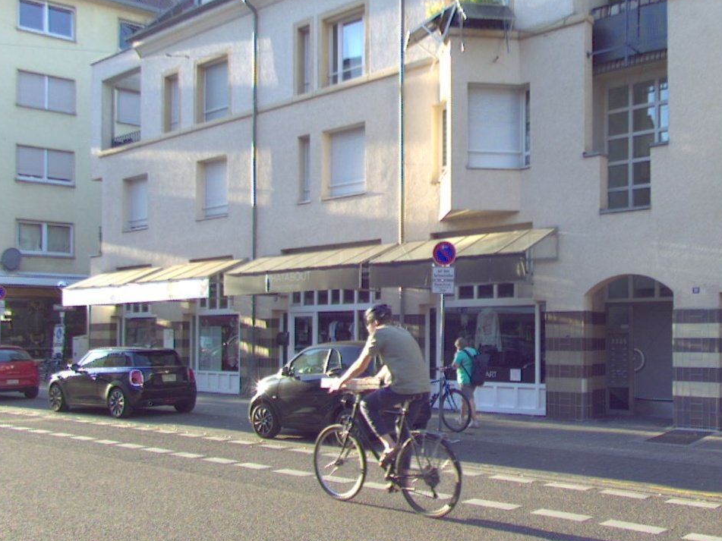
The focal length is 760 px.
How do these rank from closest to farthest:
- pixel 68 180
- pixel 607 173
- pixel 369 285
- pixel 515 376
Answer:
pixel 607 173, pixel 515 376, pixel 369 285, pixel 68 180

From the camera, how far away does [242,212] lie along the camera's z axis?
20894mm

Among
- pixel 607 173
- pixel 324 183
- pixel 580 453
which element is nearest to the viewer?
pixel 580 453

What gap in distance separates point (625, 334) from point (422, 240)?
15.6 ft

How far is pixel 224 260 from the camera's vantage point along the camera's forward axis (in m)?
21.5

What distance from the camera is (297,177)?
769 inches

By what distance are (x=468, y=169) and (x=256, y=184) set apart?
7.40 m

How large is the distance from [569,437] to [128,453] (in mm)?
6652

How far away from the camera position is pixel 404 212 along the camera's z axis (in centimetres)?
1692

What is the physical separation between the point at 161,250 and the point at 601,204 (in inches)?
561

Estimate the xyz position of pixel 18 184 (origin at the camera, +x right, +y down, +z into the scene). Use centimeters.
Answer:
(-1415, -343, 3364)

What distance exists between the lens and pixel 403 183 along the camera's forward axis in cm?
1691

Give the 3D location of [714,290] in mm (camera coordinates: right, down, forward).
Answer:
(5915, 305, 12122)

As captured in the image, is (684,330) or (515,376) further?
(515,376)

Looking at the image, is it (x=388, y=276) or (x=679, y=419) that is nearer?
(x=679, y=419)

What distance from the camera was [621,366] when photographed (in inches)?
576

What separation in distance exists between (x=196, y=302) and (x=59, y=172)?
15405 millimetres

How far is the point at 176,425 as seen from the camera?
14739 millimetres

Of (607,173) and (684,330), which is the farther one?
(607,173)

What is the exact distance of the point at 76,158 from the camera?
115 feet

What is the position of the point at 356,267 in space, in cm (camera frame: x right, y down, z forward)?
(-7, -6, 1825)

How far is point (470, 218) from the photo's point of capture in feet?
51.4

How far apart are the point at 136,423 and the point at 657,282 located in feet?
36.6
